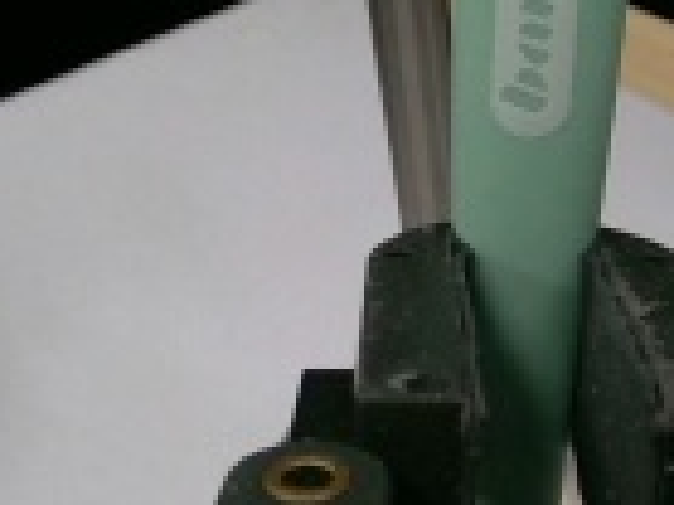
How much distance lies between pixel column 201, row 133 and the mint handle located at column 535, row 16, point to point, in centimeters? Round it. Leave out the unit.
49
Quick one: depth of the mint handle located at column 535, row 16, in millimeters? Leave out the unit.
83
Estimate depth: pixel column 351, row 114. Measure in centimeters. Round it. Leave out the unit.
56
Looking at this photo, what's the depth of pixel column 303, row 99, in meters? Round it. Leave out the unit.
0.58
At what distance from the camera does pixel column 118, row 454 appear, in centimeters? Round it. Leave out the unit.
40
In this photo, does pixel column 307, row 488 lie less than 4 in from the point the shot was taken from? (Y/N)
Y
